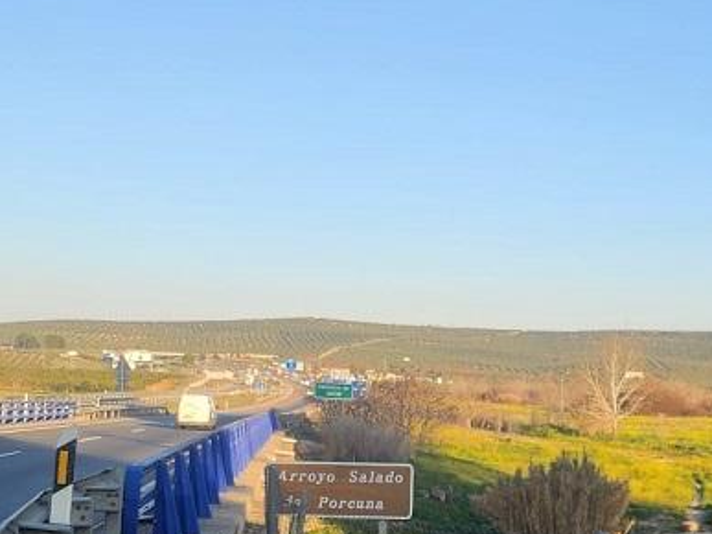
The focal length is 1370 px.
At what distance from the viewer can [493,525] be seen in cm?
3212

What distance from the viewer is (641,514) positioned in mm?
41522

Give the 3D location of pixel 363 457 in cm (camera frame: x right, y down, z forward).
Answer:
(21, 492, 3506)

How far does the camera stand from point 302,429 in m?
52.8

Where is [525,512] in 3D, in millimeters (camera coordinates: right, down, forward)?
(3889, 5636, 30896)

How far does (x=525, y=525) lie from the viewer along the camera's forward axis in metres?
30.8

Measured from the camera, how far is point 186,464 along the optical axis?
54.6 feet

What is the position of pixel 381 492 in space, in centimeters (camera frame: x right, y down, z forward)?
(23, 196, 1182)

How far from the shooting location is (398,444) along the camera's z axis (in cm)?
3856

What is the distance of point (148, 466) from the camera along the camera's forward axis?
14.6 metres

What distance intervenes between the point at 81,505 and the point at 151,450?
28861 mm

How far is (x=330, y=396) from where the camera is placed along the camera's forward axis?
58561mm

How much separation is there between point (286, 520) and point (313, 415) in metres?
41.4

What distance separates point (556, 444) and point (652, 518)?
26725 mm

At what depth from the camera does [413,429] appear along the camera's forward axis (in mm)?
57716
